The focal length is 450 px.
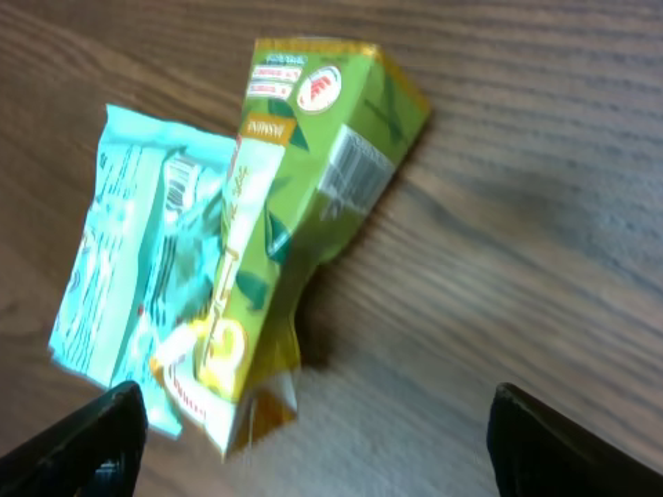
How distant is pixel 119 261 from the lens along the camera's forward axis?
188 millimetres

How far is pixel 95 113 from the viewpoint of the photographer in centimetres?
23.9

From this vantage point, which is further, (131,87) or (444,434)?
(131,87)

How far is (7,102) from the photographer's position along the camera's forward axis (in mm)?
269

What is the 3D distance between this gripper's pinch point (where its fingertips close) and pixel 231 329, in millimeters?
45

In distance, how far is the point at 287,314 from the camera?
15.1 cm

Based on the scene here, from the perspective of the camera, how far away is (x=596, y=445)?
69 mm

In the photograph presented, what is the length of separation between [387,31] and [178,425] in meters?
0.183

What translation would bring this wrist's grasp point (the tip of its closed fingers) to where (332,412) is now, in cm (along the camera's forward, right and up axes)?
(8.9, 0.4, -3.3)

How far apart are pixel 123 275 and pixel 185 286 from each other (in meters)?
0.026

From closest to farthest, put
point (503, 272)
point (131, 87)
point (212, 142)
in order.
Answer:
point (503, 272) < point (212, 142) < point (131, 87)

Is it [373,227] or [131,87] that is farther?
[131,87]

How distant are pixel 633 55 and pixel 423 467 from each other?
6.24 inches

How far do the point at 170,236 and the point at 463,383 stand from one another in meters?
0.128

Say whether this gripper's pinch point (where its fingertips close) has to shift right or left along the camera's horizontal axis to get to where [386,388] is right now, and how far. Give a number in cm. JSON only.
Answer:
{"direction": "right", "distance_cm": 2.5}

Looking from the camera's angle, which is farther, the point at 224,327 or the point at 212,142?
the point at 212,142

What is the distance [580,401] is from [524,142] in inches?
3.49

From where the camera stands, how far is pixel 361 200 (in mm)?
143

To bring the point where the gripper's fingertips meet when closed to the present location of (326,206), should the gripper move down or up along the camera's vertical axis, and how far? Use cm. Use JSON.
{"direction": "up", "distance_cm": 4.7}

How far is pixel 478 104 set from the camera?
0.163 metres

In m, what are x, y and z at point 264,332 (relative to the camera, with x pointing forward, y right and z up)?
(0.133, -0.020, -0.025)

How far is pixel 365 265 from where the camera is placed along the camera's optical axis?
0.179 meters

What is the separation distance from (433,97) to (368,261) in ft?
0.220

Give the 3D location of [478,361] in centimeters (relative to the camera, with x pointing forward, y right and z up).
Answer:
(16.2, 5.2, -4.0)

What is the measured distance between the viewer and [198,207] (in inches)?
7.09

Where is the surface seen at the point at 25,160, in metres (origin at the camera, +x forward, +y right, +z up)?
(0.262, -0.185, 0.053)

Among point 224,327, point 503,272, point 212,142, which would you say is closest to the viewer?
point 224,327
